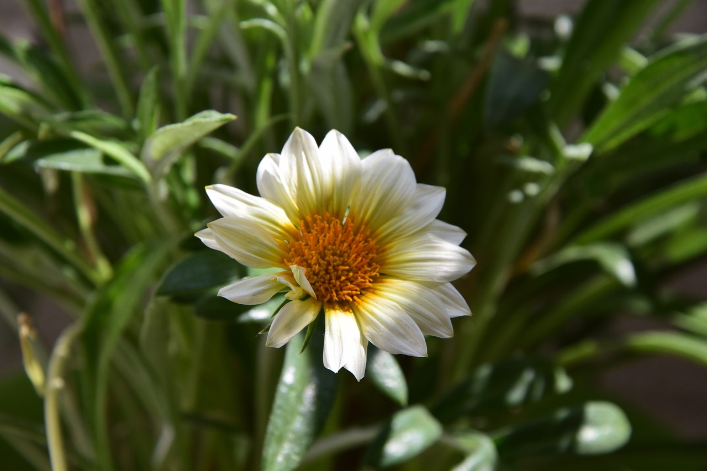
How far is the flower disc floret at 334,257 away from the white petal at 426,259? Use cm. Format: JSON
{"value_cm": 2.3}
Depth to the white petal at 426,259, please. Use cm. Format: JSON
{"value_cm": 19.7}
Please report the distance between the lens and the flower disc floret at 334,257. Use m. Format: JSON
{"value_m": 0.201}
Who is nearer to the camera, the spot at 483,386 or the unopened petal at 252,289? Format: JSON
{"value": "unopened petal at 252,289"}
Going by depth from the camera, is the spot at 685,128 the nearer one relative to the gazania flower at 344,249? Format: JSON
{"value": false}
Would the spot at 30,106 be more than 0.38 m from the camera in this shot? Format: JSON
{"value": false}
